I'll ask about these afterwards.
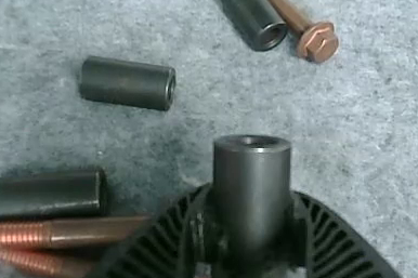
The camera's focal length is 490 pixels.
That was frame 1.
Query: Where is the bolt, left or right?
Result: right
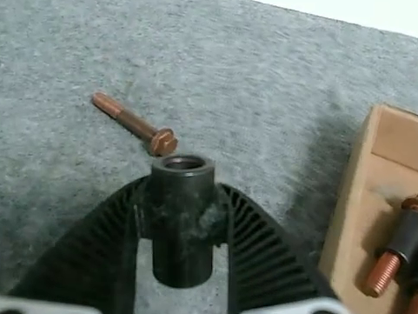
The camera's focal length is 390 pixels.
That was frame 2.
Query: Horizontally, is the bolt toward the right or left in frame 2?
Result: left
